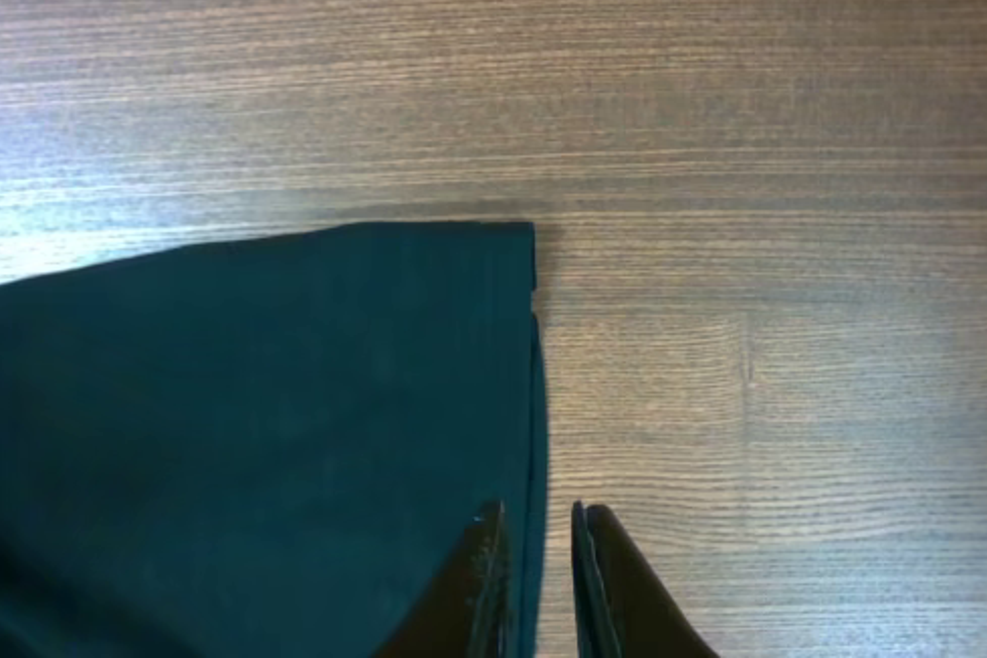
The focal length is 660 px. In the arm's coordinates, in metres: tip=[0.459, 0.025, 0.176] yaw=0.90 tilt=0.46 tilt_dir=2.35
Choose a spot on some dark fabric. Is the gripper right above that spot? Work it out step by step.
Dark fabric: pixel (231, 418)
Spot straight below the gripper: (531, 386)
Gap right in the image ≈ -0.125 m
Gap up in the image ≈ -0.014 m
Image right, in the arm's axes = (cos(yaw), sin(yaw)) = (cos(0.90), sin(0.90)) = (0.622, 0.783)
Image up, in the arm's axes = (-sin(yaw), cos(yaw)) = (-0.783, 0.622)
Move = gap right × image right + gap up × image up = -0.125 × (0.622, 0.783) + (-0.014) × (-0.783, 0.622) = (-0.067, -0.107) m
Target = tip + move = (0.459, 0.025) + (-0.067, -0.107) = (0.392, -0.082) m
Length of the move = √((-0.067)² + (-0.107)²) = 0.126 m
Lined up (within 0.02 m)? 0.126 ≥ 0.02, so no
